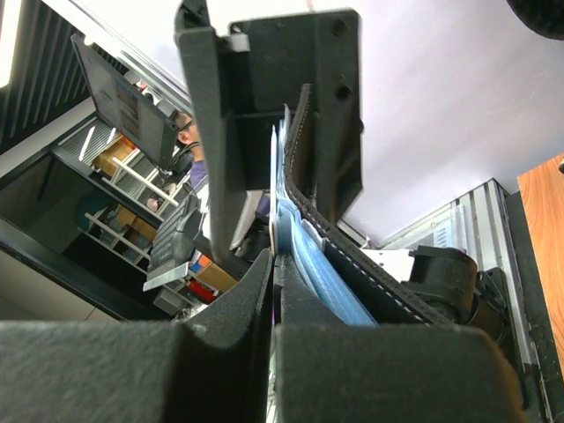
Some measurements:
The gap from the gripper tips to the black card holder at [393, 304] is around 0.06 m.
